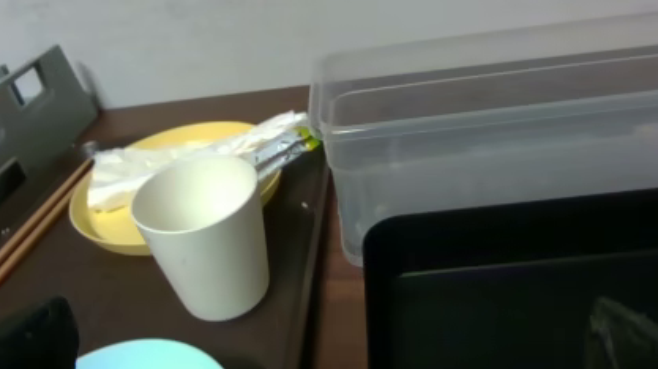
| the black tray @ x=489, y=276 left/right of gripper | Right. |
| the white cup offset left or right | Left 8cm. |
| fingertip plane to the white cup | 21cm. |
